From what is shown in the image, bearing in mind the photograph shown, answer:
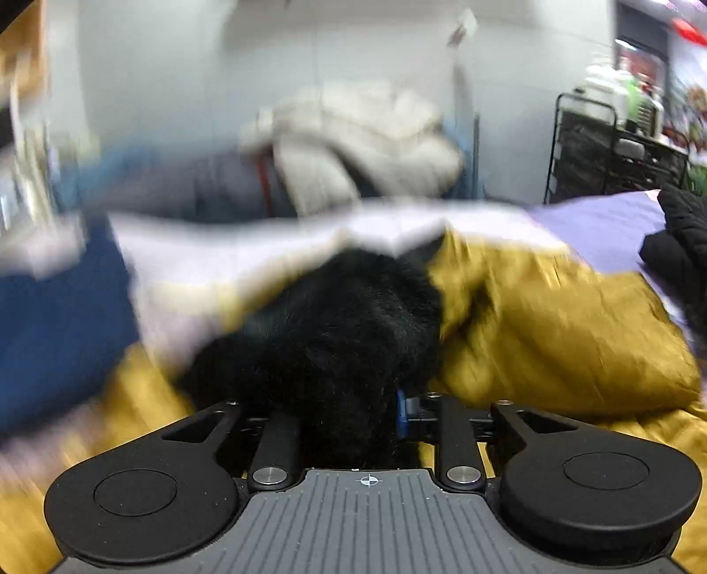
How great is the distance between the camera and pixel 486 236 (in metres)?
0.424

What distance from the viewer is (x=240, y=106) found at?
1.278 m

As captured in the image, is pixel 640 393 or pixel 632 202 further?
pixel 632 202

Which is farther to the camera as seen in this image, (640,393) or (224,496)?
(640,393)

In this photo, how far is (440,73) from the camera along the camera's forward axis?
41.91 inches

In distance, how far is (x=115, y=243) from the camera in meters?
0.331

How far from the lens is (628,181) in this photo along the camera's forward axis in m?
0.688

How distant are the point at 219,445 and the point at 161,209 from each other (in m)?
0.995

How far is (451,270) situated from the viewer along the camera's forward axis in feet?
1.054

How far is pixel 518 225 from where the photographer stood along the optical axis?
17.83 inches

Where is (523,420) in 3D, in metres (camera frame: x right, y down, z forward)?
(0.045, 0.035, 0.083)

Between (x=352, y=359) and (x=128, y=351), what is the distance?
23.7 cm

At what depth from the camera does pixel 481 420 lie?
0.089 m

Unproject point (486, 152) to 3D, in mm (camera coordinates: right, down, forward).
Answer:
(499, -604, 1222)

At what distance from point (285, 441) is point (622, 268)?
0.463m

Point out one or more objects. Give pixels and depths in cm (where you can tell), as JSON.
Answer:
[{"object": "navy garment", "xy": [58, 326]}, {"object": "black fur cuff", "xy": [348, 326], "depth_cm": 11.7}, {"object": "gold coat", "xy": [552, 335]}]

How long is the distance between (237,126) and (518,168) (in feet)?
4.260

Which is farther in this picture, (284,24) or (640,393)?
(284,24)
